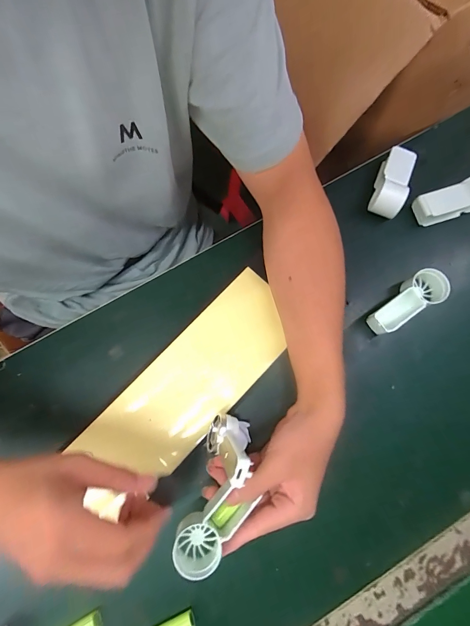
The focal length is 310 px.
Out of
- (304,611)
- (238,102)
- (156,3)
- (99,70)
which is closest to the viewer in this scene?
(156,3)

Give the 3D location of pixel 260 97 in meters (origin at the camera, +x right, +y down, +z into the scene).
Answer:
(0.020, -0.173, 0.245)

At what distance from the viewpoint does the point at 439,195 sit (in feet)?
1.20

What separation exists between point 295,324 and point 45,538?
0.838ft

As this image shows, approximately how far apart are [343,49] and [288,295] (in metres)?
0.28

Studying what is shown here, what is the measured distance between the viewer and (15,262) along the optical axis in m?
0.30

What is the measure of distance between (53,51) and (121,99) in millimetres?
53

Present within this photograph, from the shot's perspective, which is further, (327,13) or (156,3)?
(327,13)

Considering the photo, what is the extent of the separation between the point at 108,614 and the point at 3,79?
456 mm

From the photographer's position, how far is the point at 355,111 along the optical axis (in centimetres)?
34.2

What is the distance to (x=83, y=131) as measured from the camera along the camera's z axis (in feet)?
0.75

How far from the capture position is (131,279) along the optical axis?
453mm

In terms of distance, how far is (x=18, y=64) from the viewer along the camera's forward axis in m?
0.18

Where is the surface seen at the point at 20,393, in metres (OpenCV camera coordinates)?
(-0.247, 0.093, 0.351)

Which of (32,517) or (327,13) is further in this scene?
(327,13)

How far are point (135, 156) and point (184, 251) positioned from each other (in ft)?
0.76

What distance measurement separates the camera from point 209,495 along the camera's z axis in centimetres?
30.4

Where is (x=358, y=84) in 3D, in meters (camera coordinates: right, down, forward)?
(0.135, -0.249, 0.332)

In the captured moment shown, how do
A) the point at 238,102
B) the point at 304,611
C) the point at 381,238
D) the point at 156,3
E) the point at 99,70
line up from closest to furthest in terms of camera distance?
the point at 156,3, the point at 99,70, the point at 238,102, the point at 304,611, the point at 381,238

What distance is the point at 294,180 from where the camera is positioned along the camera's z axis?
311mm

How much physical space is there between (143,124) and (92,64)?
0.06 meters

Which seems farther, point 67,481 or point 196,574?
point 196,574

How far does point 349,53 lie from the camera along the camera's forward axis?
331 mm
